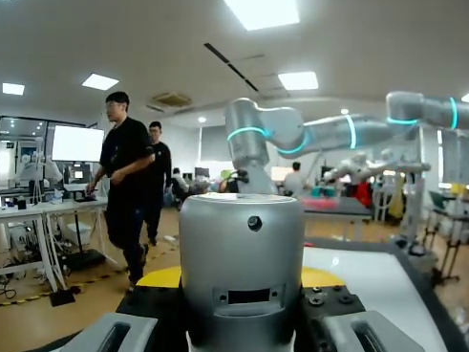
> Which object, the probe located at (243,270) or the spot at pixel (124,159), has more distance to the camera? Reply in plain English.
I'd go with the spot at pixel (124,159).
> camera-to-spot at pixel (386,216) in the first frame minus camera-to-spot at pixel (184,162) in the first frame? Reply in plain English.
Close to -2.13 metres.
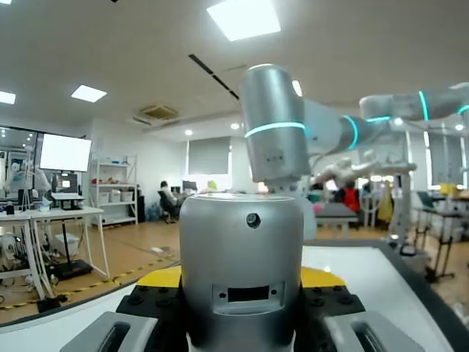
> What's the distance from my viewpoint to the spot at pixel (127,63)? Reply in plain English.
2.21 metres, roughly.
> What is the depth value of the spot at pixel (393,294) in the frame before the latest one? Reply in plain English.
About 0.32 metres.
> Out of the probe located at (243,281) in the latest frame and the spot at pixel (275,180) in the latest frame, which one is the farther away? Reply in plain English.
The spot at pixel (275,180) in the latest frame, it's more distant.
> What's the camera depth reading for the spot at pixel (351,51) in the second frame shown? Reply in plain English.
It's about 1.89 metres away.
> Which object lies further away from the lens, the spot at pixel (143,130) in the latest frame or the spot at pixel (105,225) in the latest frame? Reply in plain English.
The spot at pixel (143,130) in the latest frame is the farther one.
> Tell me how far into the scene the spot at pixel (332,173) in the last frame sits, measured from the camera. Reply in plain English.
It's 1.65 metres away.
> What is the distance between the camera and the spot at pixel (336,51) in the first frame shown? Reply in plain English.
2.01 metres or so.
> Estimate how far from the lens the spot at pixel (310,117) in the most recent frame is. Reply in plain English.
It's roughly 0.34 metres from the lens.
